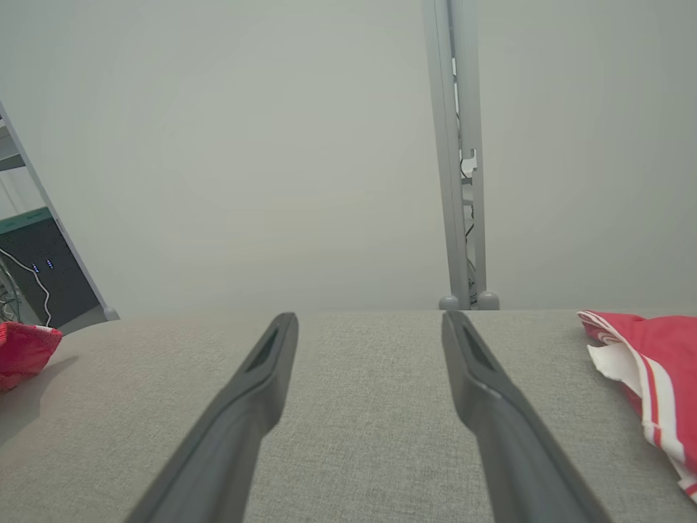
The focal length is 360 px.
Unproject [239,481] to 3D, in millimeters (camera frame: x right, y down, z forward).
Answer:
(-20, 41, 64)

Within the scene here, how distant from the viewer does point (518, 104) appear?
534 mm

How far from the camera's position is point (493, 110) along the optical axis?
21.60 inches

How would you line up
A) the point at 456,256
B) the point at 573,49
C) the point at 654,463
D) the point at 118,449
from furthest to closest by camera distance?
the point at 456,256 > the point at 573,49 > the point at 118,449 > the point at 654,463

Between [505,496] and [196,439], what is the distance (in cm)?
5.7

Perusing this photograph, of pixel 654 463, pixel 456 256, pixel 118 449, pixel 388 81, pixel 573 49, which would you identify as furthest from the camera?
pixel 456 256

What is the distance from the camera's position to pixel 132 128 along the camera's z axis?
0.759 metres

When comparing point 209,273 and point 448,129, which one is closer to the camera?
point 448,129

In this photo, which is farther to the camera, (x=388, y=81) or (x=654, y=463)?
(x=388, y=81)

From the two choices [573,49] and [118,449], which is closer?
[118,449]

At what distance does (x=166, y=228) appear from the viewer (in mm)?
834

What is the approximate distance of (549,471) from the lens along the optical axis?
0.183ft

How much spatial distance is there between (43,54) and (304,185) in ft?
1.989

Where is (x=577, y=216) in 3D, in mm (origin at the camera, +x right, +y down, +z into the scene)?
(367, -73, 559)

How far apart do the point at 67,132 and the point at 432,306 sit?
0.875 m

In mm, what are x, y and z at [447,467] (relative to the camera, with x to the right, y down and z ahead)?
(59, 123, 200)

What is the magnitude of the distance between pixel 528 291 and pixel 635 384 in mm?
456

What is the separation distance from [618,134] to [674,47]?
116 mm

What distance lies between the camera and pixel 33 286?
1.271 metres

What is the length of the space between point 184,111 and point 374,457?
0.715 meters

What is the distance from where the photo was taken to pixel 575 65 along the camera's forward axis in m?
0.492

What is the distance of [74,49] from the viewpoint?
2.385 feet

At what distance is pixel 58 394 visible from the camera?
1.252ft
